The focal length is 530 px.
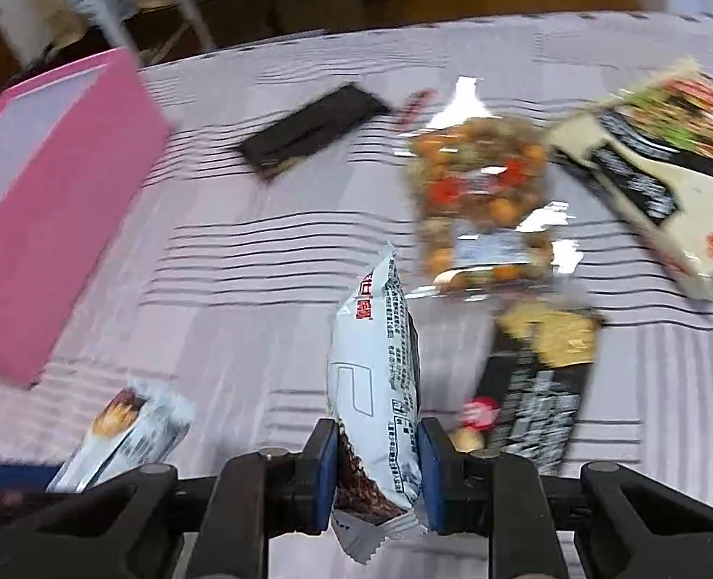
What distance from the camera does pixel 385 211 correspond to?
0.356 metres

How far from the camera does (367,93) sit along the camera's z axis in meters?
0.431

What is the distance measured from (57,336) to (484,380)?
32.4 centimetres

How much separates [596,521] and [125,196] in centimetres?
46.2

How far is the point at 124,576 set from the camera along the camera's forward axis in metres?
0.054

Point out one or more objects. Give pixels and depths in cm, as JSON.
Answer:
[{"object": "white snack packet", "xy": [374, 380], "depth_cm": 14.4}, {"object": "black cracker pack", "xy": [535, 388], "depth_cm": 24.8}, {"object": "noodle pack", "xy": [702, 186], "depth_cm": 24.9}, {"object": "peanut bag", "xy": [480, 200], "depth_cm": 31.2}, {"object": "dark flat bar", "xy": [317, 131], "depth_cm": 41.0}]

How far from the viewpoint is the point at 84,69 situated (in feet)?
1.482

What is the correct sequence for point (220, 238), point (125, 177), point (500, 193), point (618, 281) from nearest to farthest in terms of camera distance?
point (618, 281), point (500, 193), point (220, 238), point (125, 177)

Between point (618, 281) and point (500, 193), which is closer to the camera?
point (618, 281)

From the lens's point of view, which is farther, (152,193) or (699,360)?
(152,193)

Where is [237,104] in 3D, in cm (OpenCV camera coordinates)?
(-11.6, -18.0, 49.9)

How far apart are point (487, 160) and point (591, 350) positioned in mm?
139

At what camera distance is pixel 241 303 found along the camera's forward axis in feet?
1.129

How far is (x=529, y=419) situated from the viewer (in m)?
0.240

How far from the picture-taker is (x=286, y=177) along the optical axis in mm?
402

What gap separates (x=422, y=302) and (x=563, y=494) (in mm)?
223

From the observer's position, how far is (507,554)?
63mm

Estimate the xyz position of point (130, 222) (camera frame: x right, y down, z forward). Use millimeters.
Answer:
(-194, -58, 437)
